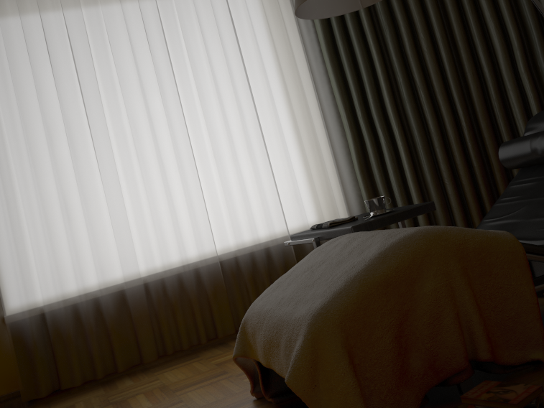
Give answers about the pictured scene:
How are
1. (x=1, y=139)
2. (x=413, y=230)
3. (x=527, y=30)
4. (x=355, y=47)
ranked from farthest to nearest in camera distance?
(x=355, y=47)
(x=527, y=30)
(x=1, y=139)
(x=413, y=230)

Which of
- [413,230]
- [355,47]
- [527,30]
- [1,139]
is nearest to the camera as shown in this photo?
[413,230]

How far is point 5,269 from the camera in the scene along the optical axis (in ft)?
10.7

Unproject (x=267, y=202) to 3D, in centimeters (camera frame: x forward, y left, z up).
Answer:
(379, 3, 1)

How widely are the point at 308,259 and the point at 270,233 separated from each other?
138 cm

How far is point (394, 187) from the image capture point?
385 cm

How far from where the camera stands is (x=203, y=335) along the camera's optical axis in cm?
357

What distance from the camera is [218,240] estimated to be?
3.70 meters

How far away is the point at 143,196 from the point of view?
3.56 meters

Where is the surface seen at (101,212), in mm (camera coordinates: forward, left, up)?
(3476, 935, -45)

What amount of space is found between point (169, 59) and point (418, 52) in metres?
1.48

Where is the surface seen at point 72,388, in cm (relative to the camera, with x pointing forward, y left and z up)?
(348, 107, -99)

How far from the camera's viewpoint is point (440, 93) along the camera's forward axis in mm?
3692

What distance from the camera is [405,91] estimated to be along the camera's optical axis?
3740mm

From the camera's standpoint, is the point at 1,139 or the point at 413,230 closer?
the point at 413,230

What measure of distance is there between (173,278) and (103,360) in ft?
1.82

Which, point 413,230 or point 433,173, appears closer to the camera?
point 413,230

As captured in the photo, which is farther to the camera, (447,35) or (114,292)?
(447,35)

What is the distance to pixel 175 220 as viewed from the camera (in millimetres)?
3567

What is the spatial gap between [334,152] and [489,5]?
124 centimetres

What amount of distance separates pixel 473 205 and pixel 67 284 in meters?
2.30

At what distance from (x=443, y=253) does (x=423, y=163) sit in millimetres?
1821

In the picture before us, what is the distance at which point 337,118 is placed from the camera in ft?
13.2
